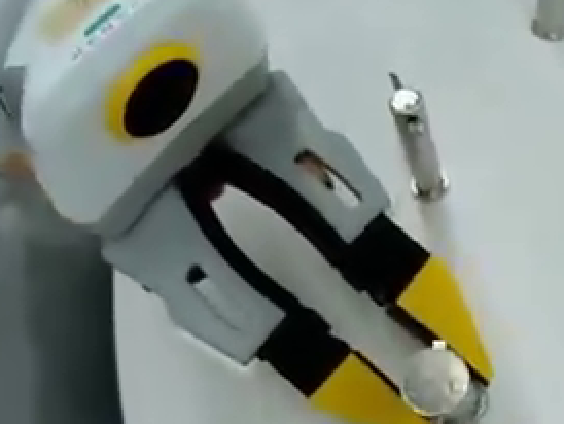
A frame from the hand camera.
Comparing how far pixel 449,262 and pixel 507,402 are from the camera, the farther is pixel 449,262.
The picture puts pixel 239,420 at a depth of 19 centimetres.
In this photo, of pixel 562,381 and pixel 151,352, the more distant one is pixel 151,352.
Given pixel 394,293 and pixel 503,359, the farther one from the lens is pixel 503,359.
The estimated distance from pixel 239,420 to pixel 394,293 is 11 centimetres.
